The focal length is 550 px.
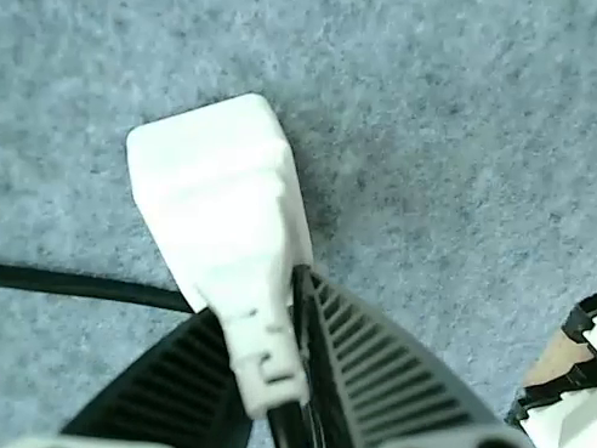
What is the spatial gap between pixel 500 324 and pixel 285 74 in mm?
124

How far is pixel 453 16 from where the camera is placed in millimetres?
112

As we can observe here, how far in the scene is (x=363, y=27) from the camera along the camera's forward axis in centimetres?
10.9

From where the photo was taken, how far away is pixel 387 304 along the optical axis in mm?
163

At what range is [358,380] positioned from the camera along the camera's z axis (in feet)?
0.304

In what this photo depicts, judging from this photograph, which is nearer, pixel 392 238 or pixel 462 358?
pixel 392 238

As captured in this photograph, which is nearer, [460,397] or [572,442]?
[460,397]

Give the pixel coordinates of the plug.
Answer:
[220,193]

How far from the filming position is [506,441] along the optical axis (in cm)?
7.7

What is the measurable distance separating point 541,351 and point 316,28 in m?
0.161

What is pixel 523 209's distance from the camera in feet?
0.508

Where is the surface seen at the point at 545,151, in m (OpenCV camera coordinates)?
(0.065, -0.019, 0.143)

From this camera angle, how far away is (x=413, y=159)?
13.2cm

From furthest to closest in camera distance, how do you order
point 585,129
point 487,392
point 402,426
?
point 487,392 > point 585,129 > point 402,426

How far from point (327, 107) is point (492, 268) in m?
0.083

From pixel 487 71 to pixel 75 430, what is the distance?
10.7 cm

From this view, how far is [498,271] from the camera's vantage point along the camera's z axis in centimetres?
16.9

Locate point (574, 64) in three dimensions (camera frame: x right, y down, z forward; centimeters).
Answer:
(6.5, -3.8, 12.8)
